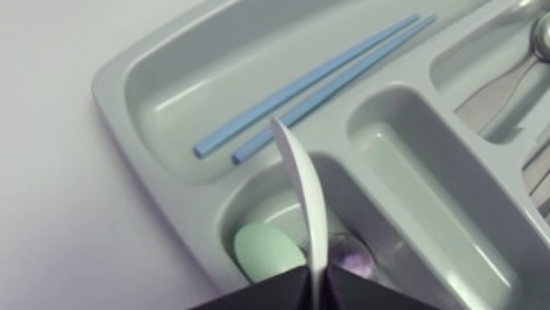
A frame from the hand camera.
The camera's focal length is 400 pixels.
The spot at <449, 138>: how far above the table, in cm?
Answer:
4.3 cm.
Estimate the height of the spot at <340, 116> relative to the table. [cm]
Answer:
4.3 cm.
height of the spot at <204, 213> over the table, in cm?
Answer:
3.4 cm.
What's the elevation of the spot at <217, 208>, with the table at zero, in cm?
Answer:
3.5 cm.
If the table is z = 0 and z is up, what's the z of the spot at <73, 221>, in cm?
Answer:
0.0 cm.
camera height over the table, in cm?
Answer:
18.2 cm.
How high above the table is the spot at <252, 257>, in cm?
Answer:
2.4 cm.
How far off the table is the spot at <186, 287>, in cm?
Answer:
0.0 cm.
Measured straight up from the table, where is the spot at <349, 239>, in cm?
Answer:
1.8 cm.
